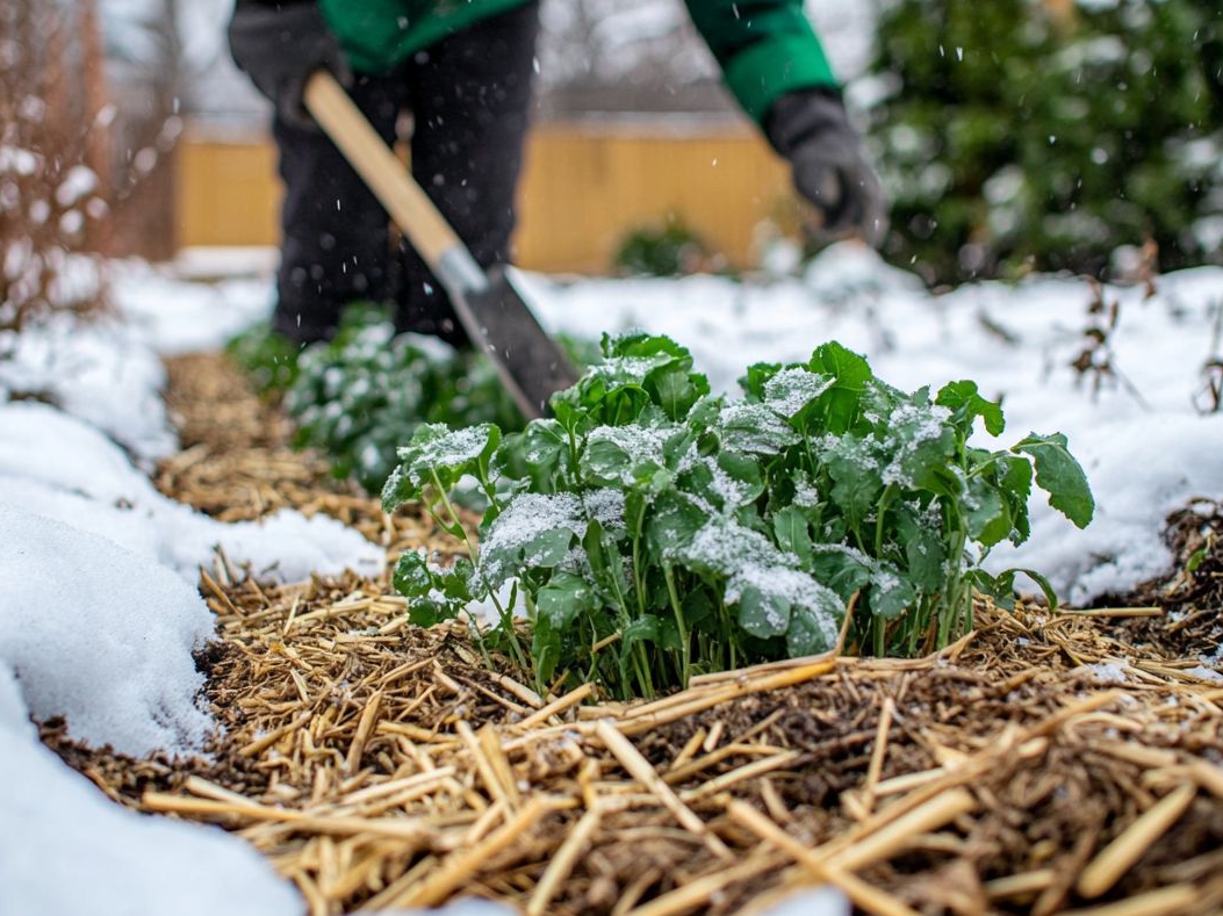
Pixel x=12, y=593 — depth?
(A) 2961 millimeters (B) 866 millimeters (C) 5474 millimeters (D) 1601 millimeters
B
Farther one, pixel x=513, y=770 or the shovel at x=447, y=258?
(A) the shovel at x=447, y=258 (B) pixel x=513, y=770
A
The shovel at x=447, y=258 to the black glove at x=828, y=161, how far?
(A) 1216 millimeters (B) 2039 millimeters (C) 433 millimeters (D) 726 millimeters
C
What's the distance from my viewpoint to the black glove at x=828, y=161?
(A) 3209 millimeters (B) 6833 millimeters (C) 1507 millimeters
C
